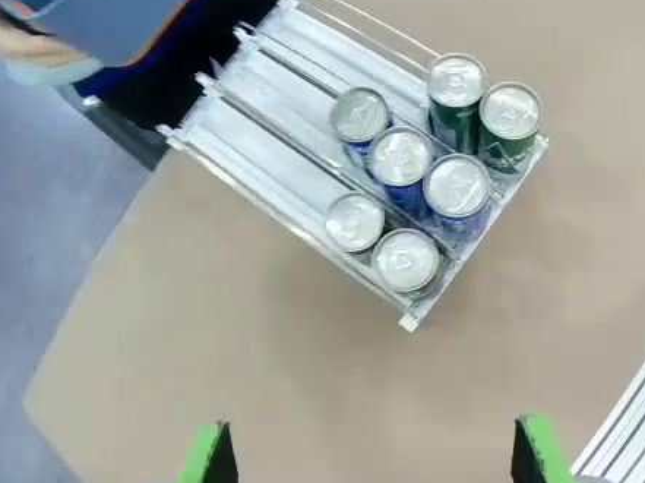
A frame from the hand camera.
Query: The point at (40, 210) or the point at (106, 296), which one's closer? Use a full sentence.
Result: Comparing the point at (106, 296) with the point at (40, 210), the nearer to the camera is the point at (106, 296).
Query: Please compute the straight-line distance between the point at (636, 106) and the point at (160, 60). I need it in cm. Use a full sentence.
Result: Measured point to point, the point at (636, 106) and the point at (160, 60) are 62.8 cm apart.
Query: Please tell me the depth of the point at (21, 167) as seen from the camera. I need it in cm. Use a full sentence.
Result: The camera sees the point at (21, 167) at a depth of 190.6 cm.
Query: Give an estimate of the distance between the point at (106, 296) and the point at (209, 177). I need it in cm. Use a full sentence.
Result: The Euclidean distance from the point at (106, 296) to the point at (209, 177) measures 20.5 cm.
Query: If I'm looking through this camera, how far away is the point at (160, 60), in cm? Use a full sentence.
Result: From the lens, the point at (160, 60) is about 70.5 cm away.
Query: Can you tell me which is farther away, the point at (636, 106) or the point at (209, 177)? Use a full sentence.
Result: Between the point at (636, 106) and the point at (209, 177), the more distant from the lens is the point at (209, 177).
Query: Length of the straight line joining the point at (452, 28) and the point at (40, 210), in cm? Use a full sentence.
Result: The distance separating the point at (452, 28) and the point at (40, 210) is roughly 176.9 cm.
